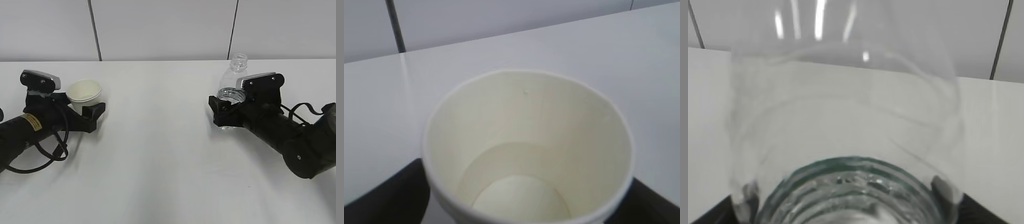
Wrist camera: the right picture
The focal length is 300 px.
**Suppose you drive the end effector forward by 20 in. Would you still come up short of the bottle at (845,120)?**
No

